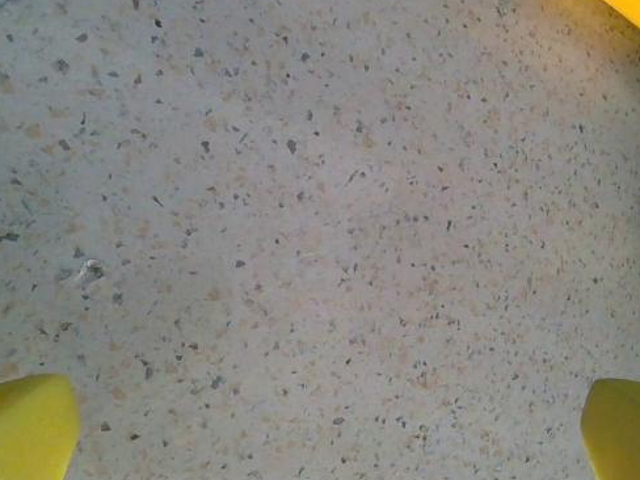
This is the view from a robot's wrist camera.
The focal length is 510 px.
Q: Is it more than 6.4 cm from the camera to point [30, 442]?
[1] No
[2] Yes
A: 2
